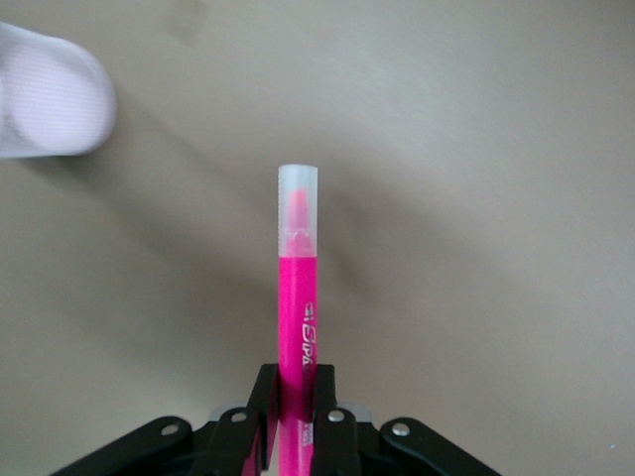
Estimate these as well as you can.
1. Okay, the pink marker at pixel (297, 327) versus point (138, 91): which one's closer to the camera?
pink marker at pixel (297, 327)
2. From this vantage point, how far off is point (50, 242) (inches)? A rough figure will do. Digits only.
13
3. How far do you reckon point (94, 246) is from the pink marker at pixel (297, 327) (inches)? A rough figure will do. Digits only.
10
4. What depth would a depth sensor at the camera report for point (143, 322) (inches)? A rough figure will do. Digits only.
13
